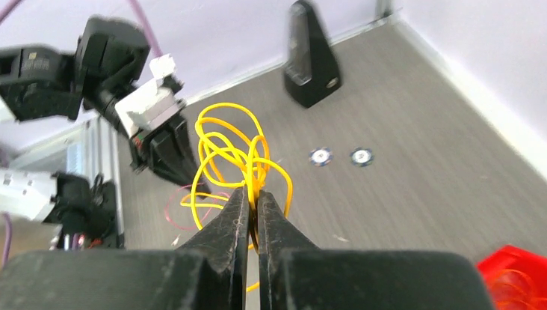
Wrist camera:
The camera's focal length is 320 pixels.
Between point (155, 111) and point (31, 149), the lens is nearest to point (155, 111).
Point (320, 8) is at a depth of 77.3cm.
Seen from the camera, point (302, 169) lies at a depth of 61.2cm.
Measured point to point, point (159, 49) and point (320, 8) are 38.8cm apart.
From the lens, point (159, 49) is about 71.1cm away.
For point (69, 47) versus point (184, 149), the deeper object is point (69, 47).
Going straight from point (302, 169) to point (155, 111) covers 34.0cm.
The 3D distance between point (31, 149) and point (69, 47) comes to 30.5cm.
